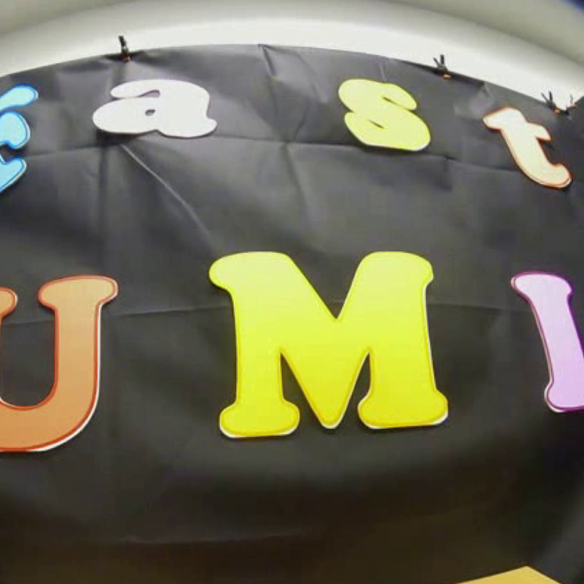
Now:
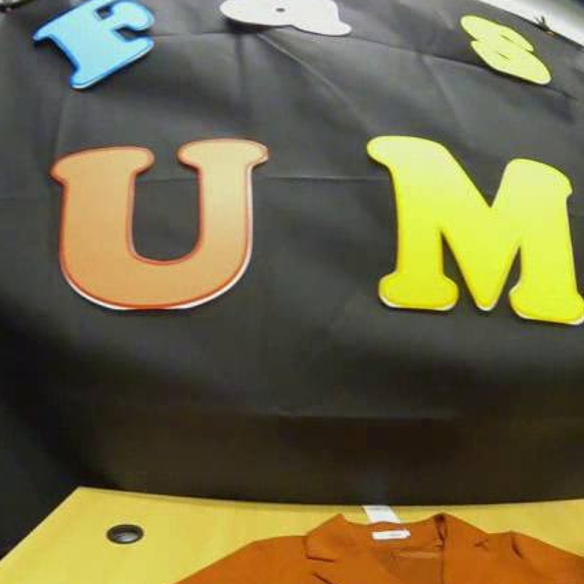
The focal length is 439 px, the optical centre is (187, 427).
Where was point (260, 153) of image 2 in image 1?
[110, 289]
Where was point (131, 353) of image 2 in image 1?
[1, 487]
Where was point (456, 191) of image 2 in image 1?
[299, 308]
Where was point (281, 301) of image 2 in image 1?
[128, 440]
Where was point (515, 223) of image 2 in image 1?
[363, 330]
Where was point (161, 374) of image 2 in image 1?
[28, 506]
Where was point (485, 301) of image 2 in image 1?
[330, 419]
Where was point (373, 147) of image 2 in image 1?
[215, 271]
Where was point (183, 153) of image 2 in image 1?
[42, 293]
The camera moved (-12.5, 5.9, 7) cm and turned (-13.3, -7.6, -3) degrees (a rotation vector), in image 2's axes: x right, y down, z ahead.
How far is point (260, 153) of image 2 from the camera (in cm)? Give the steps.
In image 1: (110, 289)
Lens distortion: too large to triangulate
Depth ~ 50.4 cm
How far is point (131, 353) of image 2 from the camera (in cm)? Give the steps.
In image 1: (1, 487)
Lens distortion: too large to triangulate
Depth ~ 61.0 cm
